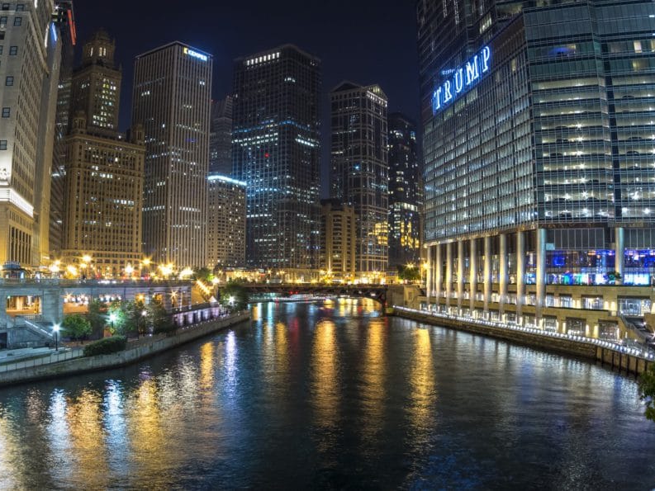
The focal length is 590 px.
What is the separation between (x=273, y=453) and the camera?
42.6m

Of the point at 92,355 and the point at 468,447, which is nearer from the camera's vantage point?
the point at 468,447

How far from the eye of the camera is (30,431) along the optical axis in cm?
4447

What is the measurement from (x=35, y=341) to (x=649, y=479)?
68.4 m

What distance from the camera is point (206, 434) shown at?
152 feet

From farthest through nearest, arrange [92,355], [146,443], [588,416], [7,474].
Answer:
[92,355] → [588,416] → [146,443] → [7,474]

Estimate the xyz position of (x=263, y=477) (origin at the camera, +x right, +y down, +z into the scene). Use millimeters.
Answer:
(-4155, 14901, 37773)

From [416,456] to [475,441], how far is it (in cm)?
641

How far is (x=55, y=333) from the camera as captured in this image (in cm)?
7631

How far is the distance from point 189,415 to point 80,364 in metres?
22.7

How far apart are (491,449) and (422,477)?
8663mm

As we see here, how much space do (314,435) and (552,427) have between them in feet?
65.8

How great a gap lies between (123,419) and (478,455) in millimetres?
28795

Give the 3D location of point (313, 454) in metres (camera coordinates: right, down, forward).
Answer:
(-1.04, 15.10, 42.69)

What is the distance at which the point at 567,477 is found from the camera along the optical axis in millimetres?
39131

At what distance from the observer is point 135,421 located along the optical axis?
48978 millimetres

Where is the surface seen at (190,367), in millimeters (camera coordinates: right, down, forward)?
(-18355, 16345, 78156)

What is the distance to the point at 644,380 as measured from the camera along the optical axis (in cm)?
2691

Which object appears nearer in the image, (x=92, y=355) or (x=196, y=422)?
(x=196, y=422)

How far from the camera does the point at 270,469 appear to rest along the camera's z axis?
39385 millimetres

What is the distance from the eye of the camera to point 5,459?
126 ft

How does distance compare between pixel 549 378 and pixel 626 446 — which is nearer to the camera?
pixel 626 446

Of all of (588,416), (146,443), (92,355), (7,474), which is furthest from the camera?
(92,355)
